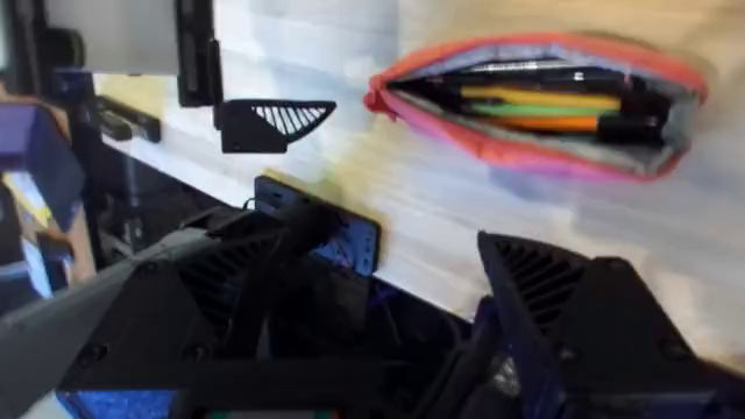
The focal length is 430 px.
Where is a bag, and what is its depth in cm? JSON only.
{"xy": [533, 150], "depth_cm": 27.6}
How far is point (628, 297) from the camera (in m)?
0.125
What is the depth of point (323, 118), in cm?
37.6
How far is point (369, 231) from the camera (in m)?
0.479
